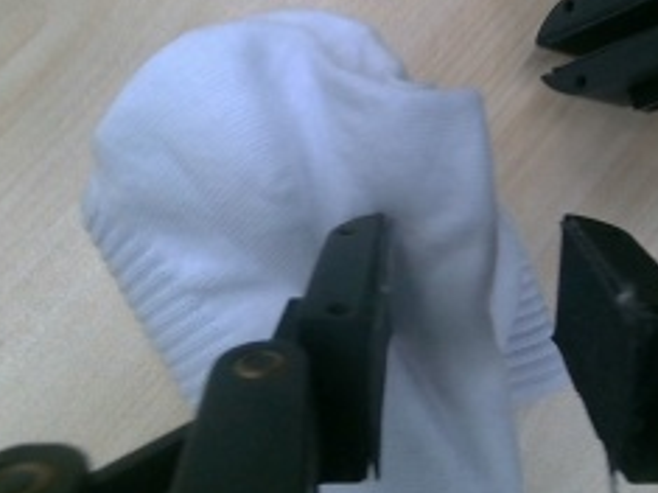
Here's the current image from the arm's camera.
Is it more than 70 millimetres from the camera to the point at [110, 320]?
Answer: Yes
How far into the scene is the point at [40, 247], counting from the camera? Tell me briefly.
Answer: About 144 millimetres.
If I'm looking through this camera, how far away is the point at [79, 197]? Tell me briefly.
Answer: 145 millimetres from the camera.
